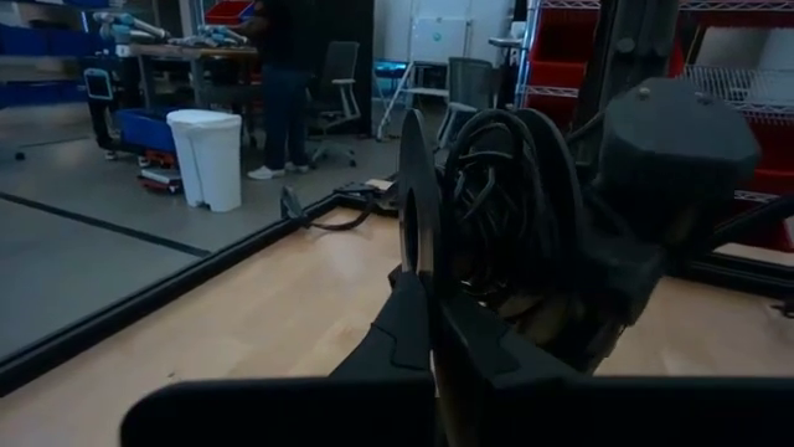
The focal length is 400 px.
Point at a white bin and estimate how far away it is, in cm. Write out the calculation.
Pixel: (205, 129)
Edge pixels: (179, 160), (240, 160)
Apparent span = 240 - 179 = 61 px
Actual span ≈ 38.8 cm
Depth = focal length · actual span / apparent span = 400 · 38.8 / 61 = 254.4 cm
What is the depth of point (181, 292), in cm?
42.9
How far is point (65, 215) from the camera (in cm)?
253.9
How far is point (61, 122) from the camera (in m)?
4.382
